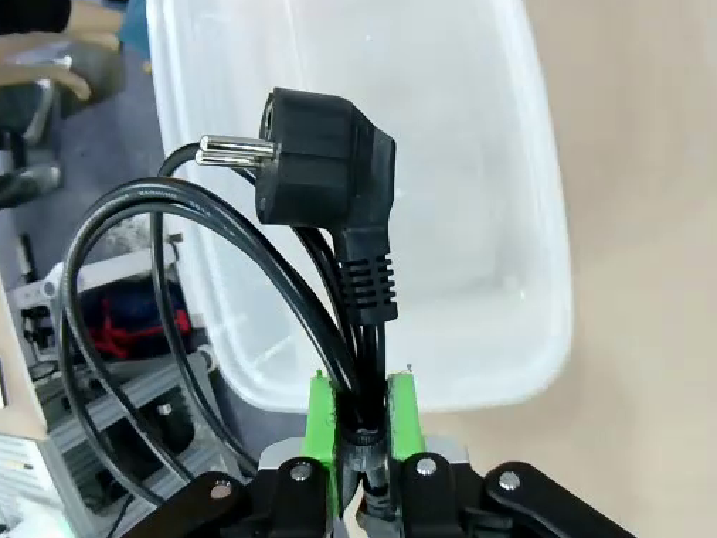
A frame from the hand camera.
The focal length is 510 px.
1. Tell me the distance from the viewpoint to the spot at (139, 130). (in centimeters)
154.7 centimeters
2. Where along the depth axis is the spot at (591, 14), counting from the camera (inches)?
11.6 inches
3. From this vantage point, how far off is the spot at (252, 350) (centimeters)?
32.3 centimeters
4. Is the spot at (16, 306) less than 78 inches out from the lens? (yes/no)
yes
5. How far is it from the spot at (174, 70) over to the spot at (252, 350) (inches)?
7.3 inches
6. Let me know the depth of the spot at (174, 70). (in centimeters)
29.1 centimeters
